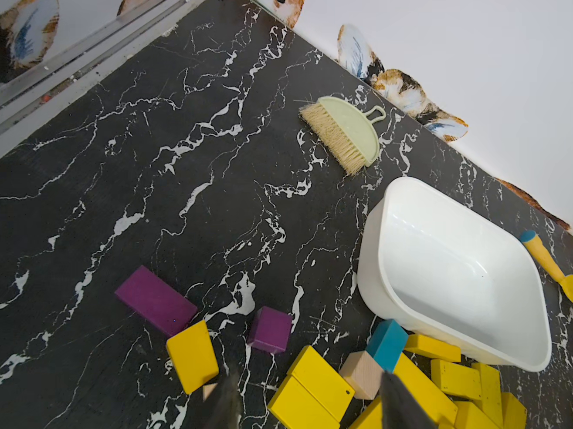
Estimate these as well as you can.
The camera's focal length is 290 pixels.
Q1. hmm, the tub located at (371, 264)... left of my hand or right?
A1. Right

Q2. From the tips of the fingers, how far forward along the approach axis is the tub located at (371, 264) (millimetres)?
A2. Approximately 195mm

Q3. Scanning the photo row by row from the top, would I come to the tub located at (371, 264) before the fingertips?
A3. Yes

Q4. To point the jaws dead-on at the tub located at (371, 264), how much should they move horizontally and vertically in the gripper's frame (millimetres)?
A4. Right 63mm / down 85mm

